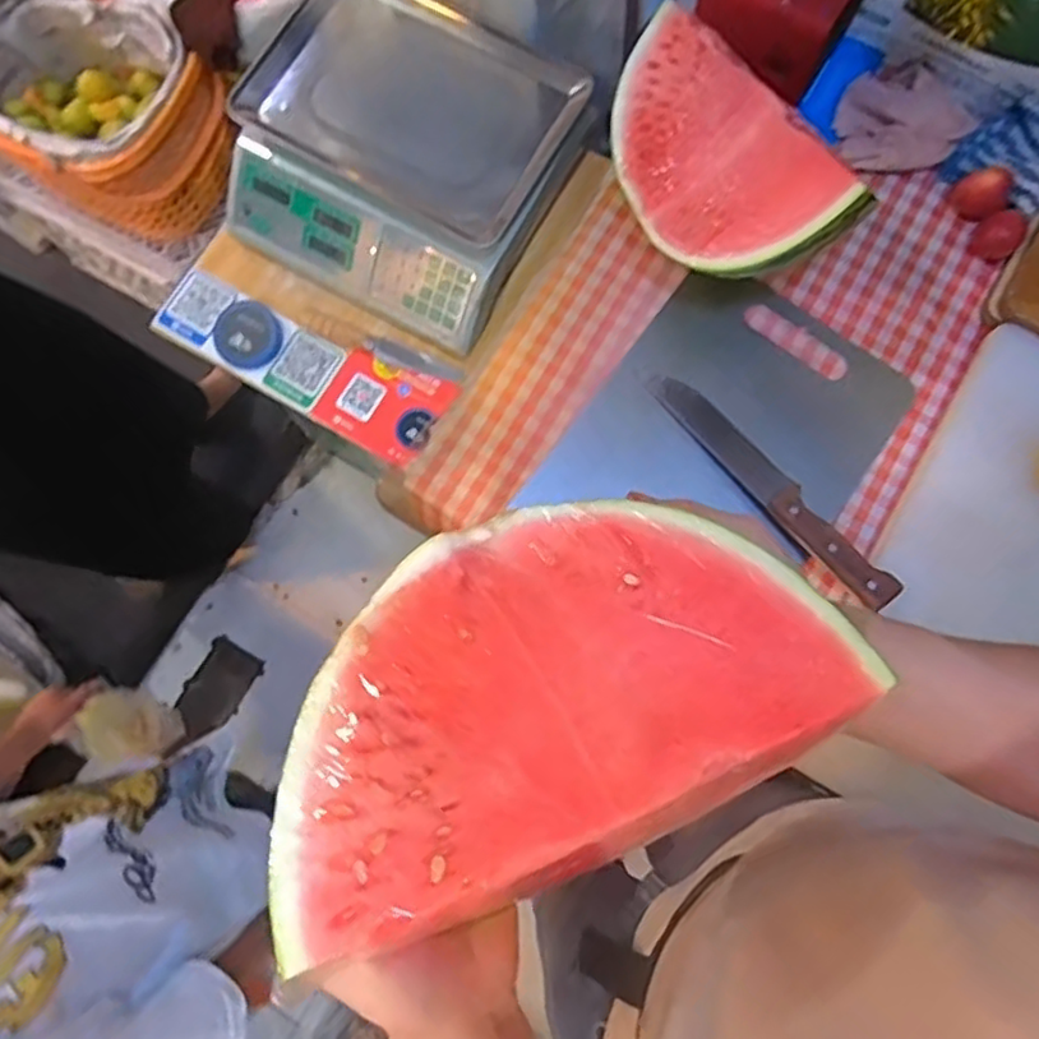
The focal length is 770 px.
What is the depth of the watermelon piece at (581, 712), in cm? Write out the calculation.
Edge pixels: (269, 917), (881, 660)
Actual size: about 30.0 cm
Apparent size = sqrt((881 - 269)^2 + (917 - 660)^2) = 664 px
Depth = focal length * actual size / apparent size = 770 * 30.0 / 664 = 34.8 cm
